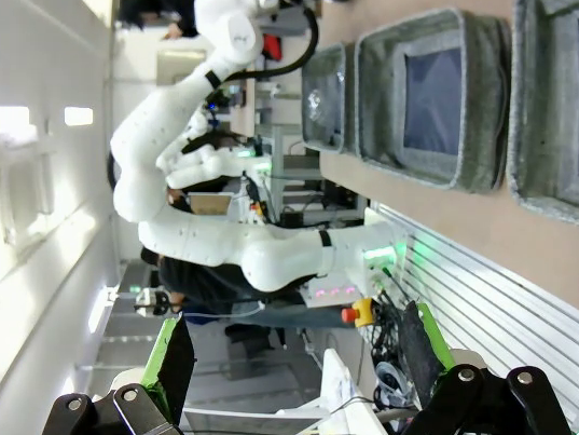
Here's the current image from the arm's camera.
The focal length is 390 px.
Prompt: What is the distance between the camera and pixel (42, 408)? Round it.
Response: Around 2.1 meters.

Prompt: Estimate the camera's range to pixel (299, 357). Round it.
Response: Around 4.0 meters.

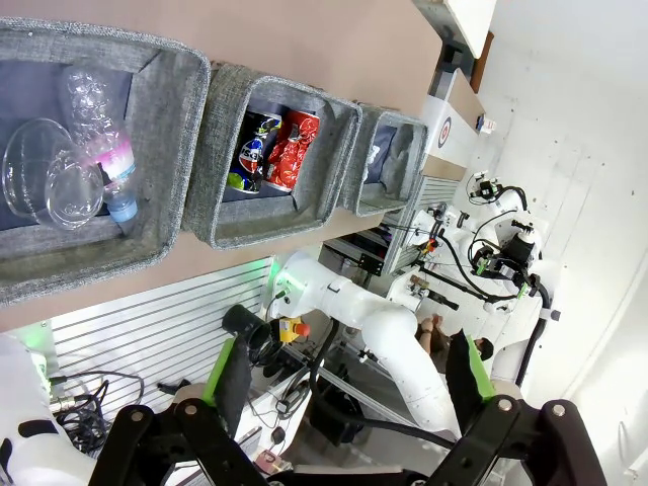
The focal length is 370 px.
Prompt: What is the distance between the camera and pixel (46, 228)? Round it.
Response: Around 0.3 meters.

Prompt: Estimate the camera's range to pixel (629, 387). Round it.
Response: Around 1.9 meters.

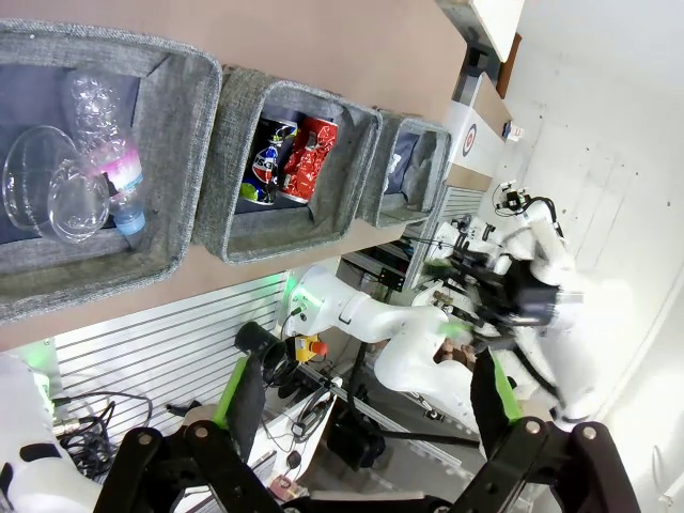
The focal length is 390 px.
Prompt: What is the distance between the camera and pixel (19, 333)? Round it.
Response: Around 0.3 meters.

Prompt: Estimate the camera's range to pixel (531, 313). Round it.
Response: Around 0.5 meters.

